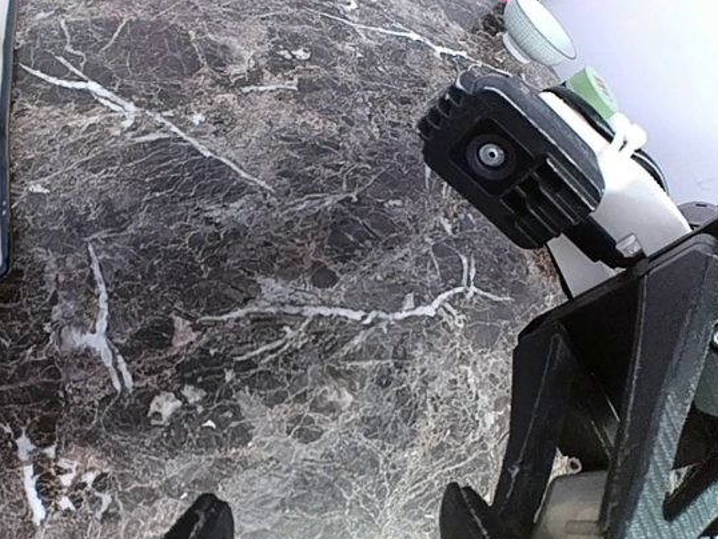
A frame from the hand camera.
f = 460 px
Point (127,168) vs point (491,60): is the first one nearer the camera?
Yep.
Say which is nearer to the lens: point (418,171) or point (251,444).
Point (251,444).
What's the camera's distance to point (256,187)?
251 millimeters.
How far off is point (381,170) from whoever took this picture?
308 millimeters.
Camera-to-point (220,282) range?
220 millimeters.
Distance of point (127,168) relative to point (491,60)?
425 millimeters.
